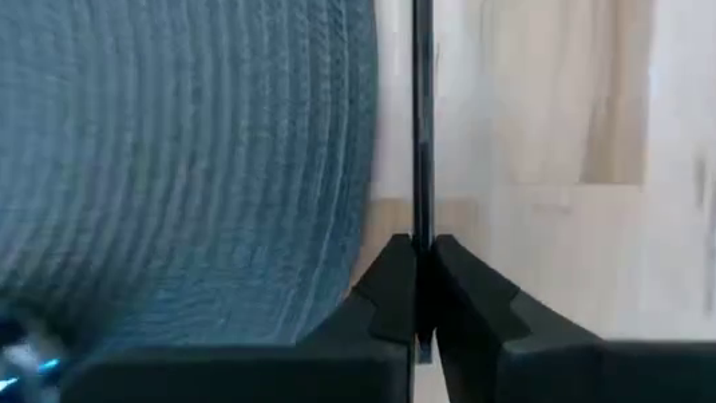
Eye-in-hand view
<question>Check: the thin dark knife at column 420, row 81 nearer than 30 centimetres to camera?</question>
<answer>Yes</answer>
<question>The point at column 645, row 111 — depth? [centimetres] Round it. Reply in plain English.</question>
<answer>The camera is separated from the point at column 645, row 111 by 12 centimetres.</answer>
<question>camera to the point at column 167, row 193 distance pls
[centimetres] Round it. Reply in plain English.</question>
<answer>From the lens, the point at column 167, row 193 is about 12 centimetres away.</answer>
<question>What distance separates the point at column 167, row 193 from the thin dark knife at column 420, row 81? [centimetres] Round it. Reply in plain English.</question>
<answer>Measured point to point, the point at column 167, row 193 and the thin dark knife at column 420, row 81 are 8 centimetres apart.</answer>
